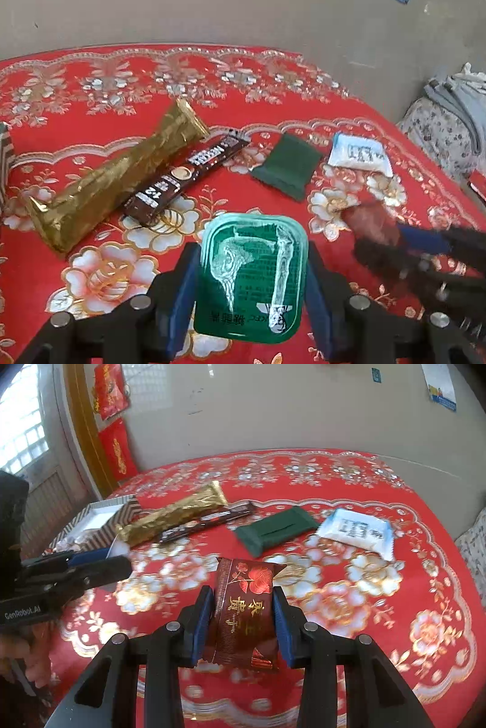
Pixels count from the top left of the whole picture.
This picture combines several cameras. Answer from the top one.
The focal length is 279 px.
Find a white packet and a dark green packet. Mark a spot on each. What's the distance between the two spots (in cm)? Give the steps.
White packet: pixel (361, 153), depth ≈ 30.7 cm
Dark green packet: pixel (287, 165), depth ≈ 26.8 cm
Gap in the image plane ≈ 9.7 cm
Depth gap = 30.7 - 26.8 = 3.9 cm
Straight-line distance = sqrt(gap in the image plane^2 + depth gap^2) = sqrt(9.7^2 + 3.9^2) = 10.5 cm
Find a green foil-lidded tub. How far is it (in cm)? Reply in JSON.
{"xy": [251, 282], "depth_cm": 10.1}
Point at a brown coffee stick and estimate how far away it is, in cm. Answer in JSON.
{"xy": [185, 179], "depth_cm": 22.0}
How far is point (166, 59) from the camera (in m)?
0.425
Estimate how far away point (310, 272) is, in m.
0.098
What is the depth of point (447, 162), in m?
1.001
